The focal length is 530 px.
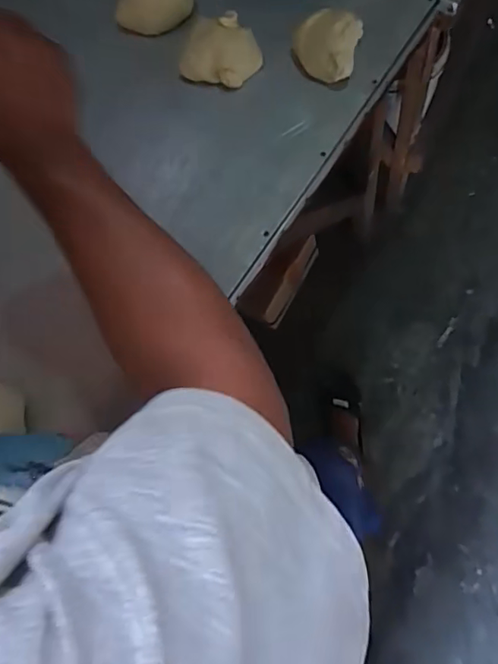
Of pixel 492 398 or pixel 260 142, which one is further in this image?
pixel 492 398

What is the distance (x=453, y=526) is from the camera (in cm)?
127.9

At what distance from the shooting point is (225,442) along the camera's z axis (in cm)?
24.2

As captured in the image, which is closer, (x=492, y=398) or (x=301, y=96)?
(x=301, y=96)

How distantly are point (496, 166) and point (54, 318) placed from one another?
1.402 meters

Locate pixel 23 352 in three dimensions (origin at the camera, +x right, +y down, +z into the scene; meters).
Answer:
(-0.280, 0.008, 0.724)

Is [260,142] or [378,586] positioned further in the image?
[378,586]

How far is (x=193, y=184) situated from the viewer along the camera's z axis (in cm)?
72.7

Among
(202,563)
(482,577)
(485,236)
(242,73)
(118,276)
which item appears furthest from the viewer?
(485,236)

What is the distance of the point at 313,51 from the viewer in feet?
2.269

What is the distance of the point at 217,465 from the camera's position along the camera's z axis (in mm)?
227

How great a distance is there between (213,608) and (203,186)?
2.054 feet

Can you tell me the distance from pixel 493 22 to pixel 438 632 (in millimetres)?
1798

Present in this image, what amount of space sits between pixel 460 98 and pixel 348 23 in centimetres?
114.1

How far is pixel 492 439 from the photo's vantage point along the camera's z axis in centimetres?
132.3

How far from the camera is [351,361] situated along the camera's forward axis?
4.575ft

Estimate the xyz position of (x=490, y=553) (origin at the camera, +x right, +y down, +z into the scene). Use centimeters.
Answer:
(57.1, 48.4, 129.6)

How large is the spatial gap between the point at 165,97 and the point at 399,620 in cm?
117.5

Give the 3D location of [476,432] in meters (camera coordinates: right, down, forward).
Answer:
(0.575, 0.225, 1.336)

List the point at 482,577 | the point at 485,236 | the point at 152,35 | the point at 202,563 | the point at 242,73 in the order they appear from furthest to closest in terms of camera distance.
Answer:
the point at 485,236 > the point at 482,577 > the point at 152,35 > the point at 242,73 > the point at 202,563

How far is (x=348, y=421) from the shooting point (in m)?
1.338

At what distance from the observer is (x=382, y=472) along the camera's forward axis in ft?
4.457

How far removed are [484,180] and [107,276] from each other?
4.926 feet
